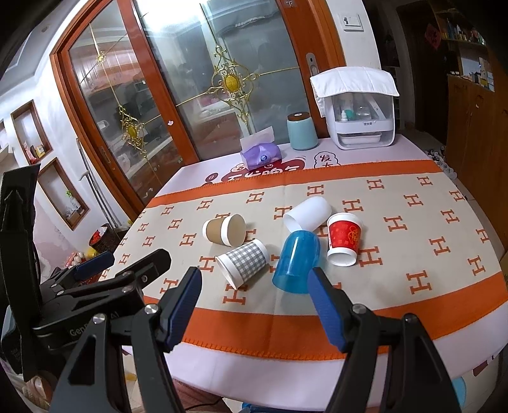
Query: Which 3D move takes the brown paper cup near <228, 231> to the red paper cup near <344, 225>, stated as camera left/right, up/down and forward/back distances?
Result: right by 0.213 m, up by 0.014 m, back by 0.090 m
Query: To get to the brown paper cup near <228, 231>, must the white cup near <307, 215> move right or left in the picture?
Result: left
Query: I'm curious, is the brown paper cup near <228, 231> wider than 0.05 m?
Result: yep
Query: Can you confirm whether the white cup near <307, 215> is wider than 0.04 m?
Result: yep
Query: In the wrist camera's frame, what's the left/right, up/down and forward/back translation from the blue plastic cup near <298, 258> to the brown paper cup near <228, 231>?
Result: left by 0.128 m, up by 0.039 m, forward by 0.093 m
